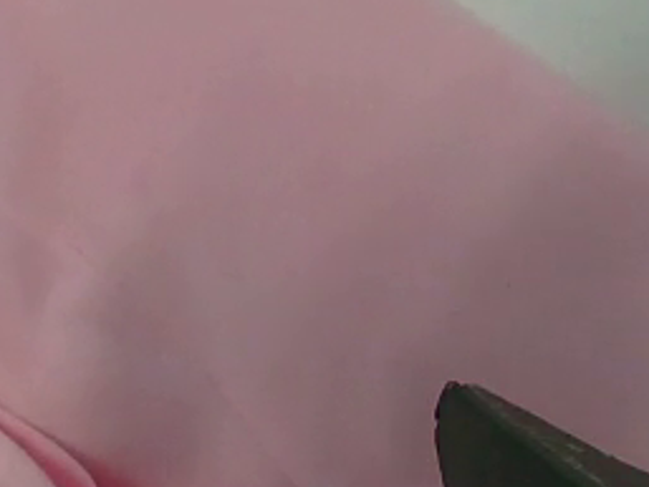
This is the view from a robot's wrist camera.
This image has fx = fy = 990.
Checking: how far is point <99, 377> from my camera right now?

0.240 metres

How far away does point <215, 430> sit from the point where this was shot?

0.226 metres

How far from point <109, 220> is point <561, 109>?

0.107 metres

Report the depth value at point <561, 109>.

0.193 metres

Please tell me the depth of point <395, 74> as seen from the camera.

0.207 metres

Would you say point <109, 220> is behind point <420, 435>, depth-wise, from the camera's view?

yes

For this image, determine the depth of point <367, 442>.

0.209 metres

